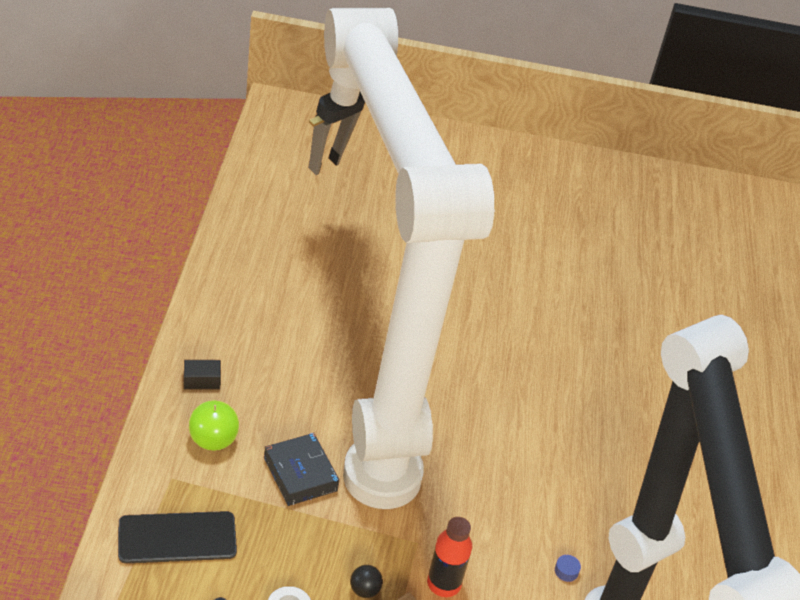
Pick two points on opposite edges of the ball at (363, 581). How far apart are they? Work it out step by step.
Real size ≈ 4.1 cm
Edge pixels: (350, 581), (382, 581)
Apparent size = 382 - 350 = 32 px
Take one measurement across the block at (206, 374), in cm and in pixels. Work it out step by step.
Real size ≈ 5.2 cm
Edge pixels: (184, 373), (220, 375)
Apparent size = √((220 - 184)² + (375 - 373)²) = 36 px
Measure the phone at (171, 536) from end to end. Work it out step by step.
Real size ≈ 15.2 cm
Edge pixels: (118, 539), (235, 534)
Apparent size = √((235 - 118)² + (539 - 534)²) = 117 px
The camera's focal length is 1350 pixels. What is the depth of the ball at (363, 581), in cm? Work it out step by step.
Distance = focal length × real size / apparent size = 1350 × 4.1 / 32 = 173.0 cm
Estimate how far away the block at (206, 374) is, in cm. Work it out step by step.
Distance = focal length × real size / apparent size = 1350 × 5.2 / 36 = 195.0 cm
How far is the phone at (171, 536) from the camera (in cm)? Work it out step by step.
Distance = focal length × real size / apparent size = 1350 × 15.2 / 117 = 175.4 cm
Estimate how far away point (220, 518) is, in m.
1.802
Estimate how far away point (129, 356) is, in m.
3.239
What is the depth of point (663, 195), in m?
2.451
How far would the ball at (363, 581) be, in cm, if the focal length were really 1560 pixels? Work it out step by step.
Distance = focal length × real size / apparent size = 1560 × 4.1 / 32 = 199.9 cm
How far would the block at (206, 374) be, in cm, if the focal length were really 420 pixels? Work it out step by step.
Distance = focal length × real size / apparent size = 420 × 5.2 / 36 = 60.7 cm
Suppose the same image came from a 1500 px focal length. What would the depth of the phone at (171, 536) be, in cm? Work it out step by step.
Distance = focal length × real size / apparent size = 1500 × 15.2 / 117 = 194.9 cm
